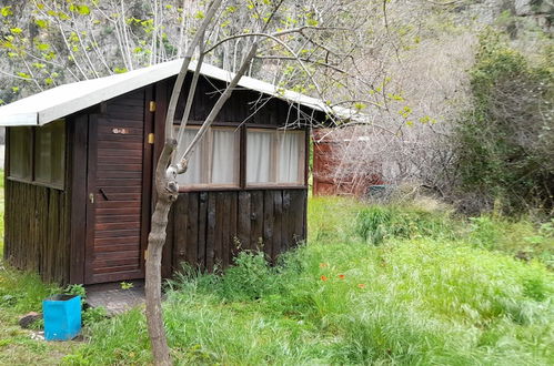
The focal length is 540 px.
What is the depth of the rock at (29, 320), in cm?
521.5
